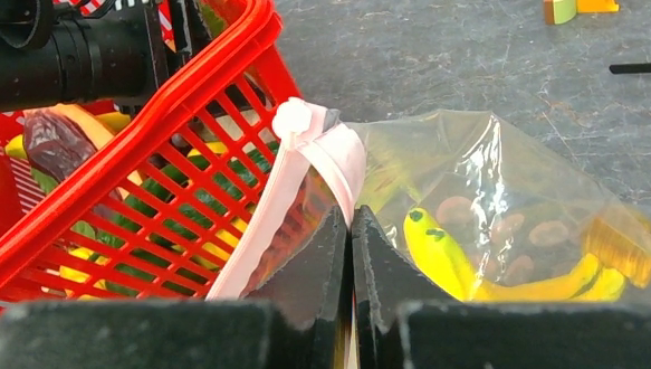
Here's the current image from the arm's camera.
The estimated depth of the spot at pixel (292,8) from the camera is 70cm.
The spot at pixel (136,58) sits 33cm from the camera.
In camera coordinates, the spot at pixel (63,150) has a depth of 53cm.
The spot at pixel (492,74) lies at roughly 48cm from the camera.
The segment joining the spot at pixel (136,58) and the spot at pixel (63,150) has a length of 25cm.
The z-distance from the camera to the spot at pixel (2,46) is 28cm.
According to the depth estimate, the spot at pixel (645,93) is 40cm from the camera.
